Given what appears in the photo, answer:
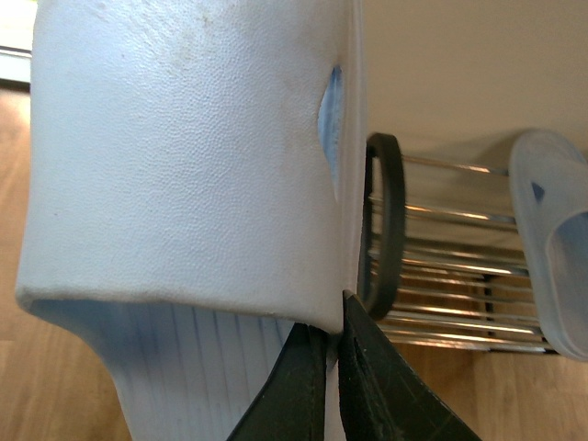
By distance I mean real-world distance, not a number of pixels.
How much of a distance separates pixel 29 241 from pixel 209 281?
0.126ft

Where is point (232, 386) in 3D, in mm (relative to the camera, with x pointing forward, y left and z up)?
(117, 19, -51)

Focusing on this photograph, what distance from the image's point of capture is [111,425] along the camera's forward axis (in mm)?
557

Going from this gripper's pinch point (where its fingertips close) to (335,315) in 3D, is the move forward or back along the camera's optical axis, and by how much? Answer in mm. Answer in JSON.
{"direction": "back", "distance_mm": 23}

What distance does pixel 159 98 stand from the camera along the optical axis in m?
0.067

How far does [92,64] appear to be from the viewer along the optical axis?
7.0 cm

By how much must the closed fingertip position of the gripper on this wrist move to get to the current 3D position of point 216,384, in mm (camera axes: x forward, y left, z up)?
(15, 34, -30)

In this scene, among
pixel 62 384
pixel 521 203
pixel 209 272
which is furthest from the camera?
pixel 62 384

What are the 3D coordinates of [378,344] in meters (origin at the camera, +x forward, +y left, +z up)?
(0.074, -0.017, -0.024)

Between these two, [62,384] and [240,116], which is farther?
[62,384]

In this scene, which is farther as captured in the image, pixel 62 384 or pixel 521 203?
pixel 62 384

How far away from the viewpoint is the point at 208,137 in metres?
0.067

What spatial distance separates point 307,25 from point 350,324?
2.57 inches

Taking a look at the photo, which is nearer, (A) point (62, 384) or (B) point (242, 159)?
(B) point (242, 159)

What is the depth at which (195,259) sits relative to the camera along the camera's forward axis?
63 mm

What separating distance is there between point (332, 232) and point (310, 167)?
0.015 meters

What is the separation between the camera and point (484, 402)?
2.155 ft

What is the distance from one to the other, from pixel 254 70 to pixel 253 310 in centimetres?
4.6

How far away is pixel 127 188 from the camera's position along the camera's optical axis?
0.213ft

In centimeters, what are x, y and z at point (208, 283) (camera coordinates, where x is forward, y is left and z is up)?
(6.3, 1.5, -1.0)

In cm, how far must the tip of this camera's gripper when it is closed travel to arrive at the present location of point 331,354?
2.2

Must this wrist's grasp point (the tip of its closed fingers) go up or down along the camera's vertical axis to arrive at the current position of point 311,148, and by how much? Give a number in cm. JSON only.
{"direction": "up", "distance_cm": 3.8}

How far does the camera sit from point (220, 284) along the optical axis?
0.207ft

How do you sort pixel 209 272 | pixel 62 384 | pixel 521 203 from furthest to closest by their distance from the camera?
pixel 62 384
pixel 521 203
pixel 209 272

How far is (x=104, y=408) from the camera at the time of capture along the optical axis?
0.566 m

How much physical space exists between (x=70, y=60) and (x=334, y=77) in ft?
0.182
